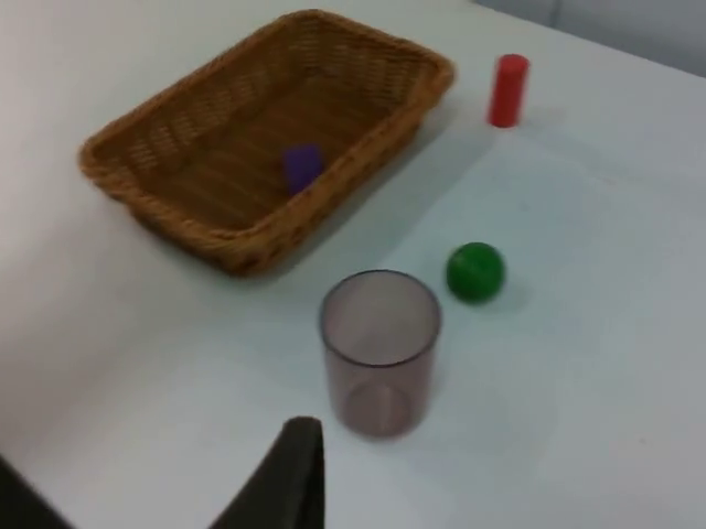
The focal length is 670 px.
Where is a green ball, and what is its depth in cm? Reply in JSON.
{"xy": [474, 267], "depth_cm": 48.1}
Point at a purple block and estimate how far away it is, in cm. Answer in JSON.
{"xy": [302, 159], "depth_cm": 56.8}
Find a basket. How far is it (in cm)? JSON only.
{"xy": [192, 160], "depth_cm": 61.4}
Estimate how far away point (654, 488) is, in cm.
40.5
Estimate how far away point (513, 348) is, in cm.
47.4
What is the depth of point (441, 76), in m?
0.596
